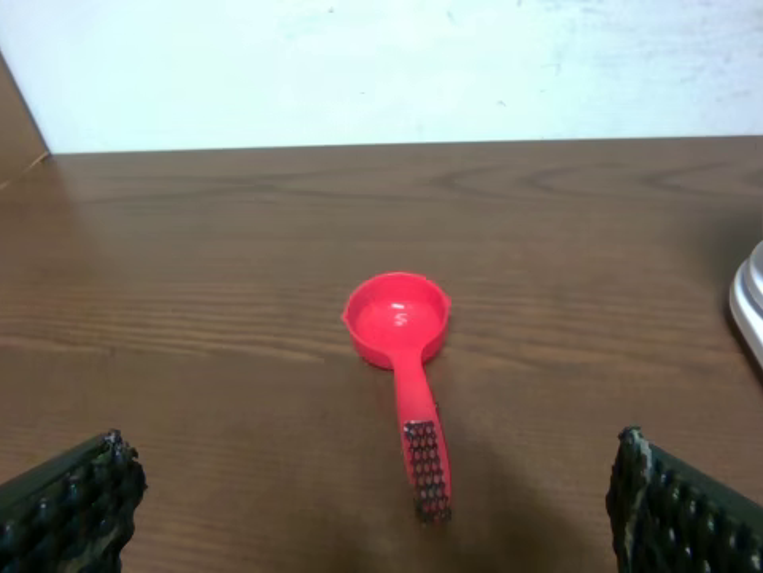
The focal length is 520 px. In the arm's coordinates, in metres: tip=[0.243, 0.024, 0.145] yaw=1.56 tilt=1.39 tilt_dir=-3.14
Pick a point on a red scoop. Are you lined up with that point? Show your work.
Red scoop: pixel (414, 390)
Spot straight below the gripper: below the picture
Offset right in the picture ≈ 0.009 m
Offset up in the picture ≈ 0.134 m
Picture right, in the arm's axes = (cos(yaw), sin(yaw)) = (cos(1.56), sin(1.56)) = (0.011, 1.000)
Picture up, in the arm's axes = (-sin(yaw), cos(yaw)) = (-1.000, 0.011)
Move = offset right × picture right + offset up × picture up = 0.009 × (0.011, 1.000) + 0.134 × (-1.000, 0.011) = (-0.134, 0.010) m
Target = tip + move = (0.243, 0.024) + (-0.134, 0.010) = (0.109, 0.034) m
Length of the move = √((-0.134)² + 0.010²) = 0.134 m
Lined up (within 0.02 m)? 0.134 ≥ 0.02, so no
